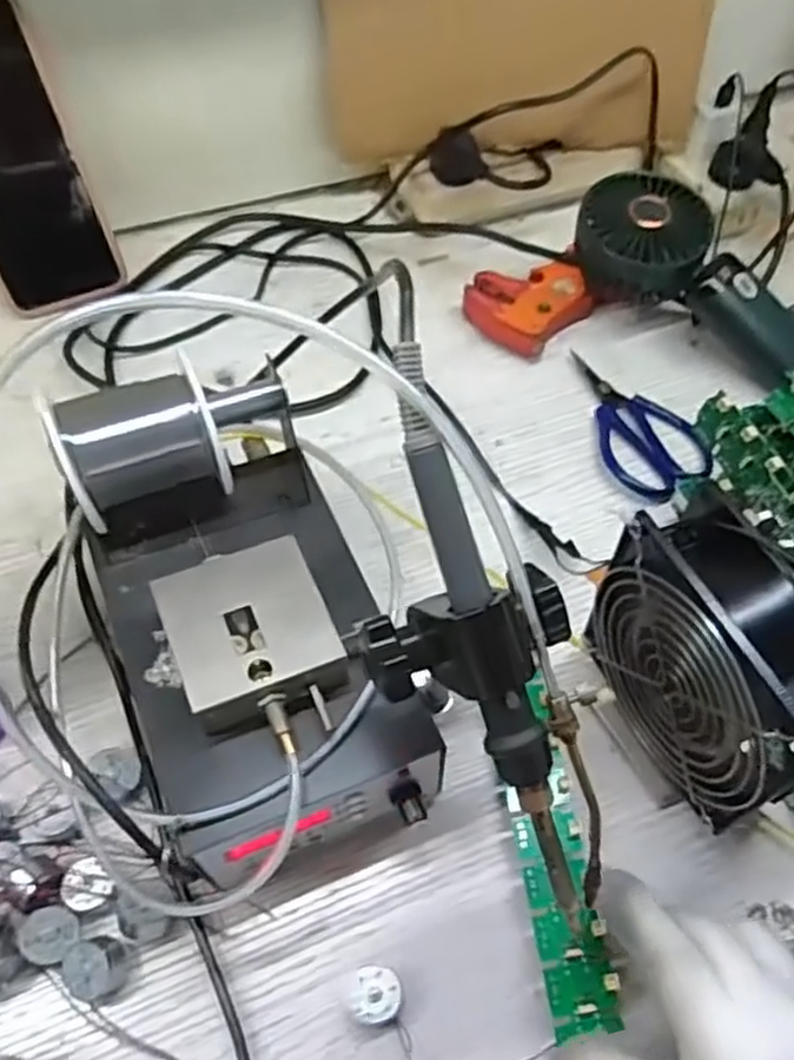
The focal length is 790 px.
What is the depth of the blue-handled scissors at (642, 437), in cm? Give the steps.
Opposite edges: (571, 353), (710, 477)
Actual size across the line of sight ≈ 12.1 cm
Size in the image = sqrt((710 - 571)^2 + (477 - 353)^2) = 186 px
Distance from the camera = focal length * actual size / size in the image = 790 * 12.1 / 186 = 51.4 cm
